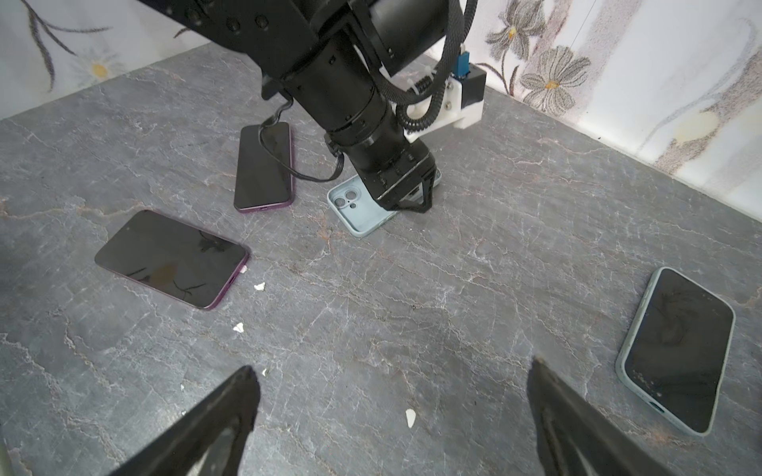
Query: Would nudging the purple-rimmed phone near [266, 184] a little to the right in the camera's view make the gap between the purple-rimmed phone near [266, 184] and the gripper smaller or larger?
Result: Smaller
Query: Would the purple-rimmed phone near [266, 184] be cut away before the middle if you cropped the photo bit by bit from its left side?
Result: Yes
